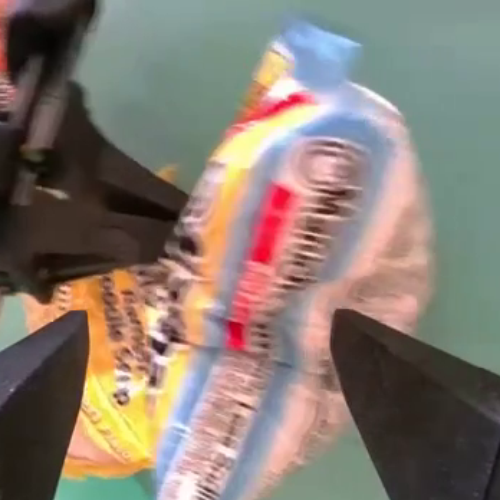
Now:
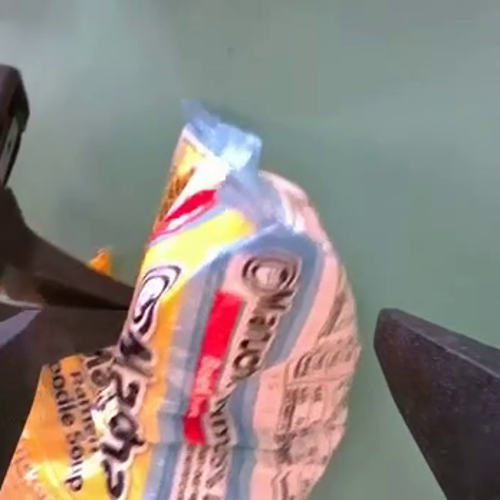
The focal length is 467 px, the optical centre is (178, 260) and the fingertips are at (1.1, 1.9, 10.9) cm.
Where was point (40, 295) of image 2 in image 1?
[107, 204]
